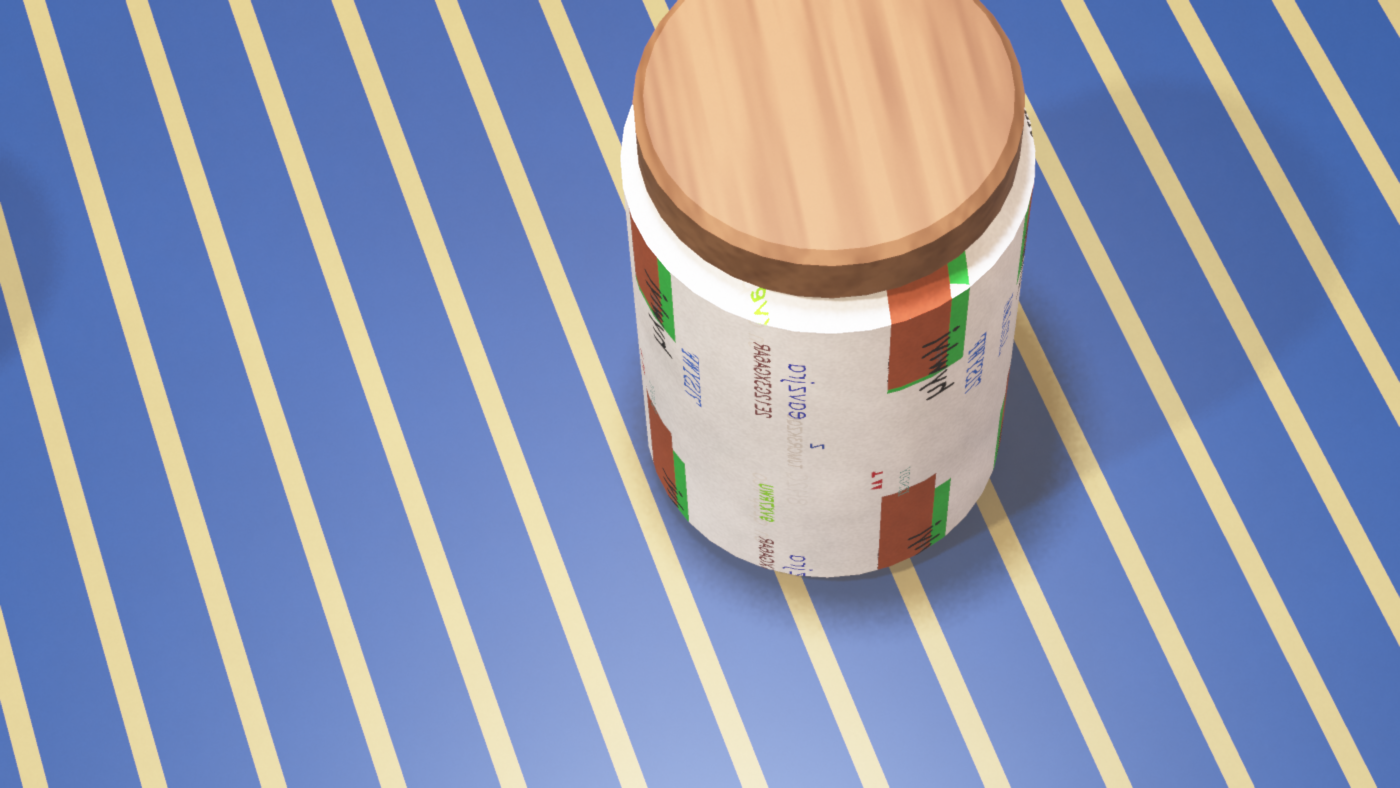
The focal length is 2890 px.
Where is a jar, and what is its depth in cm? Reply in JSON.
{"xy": [826, 269], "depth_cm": 50.6}
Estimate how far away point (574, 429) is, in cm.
63.4
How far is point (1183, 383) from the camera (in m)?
0.635
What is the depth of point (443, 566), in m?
0.618
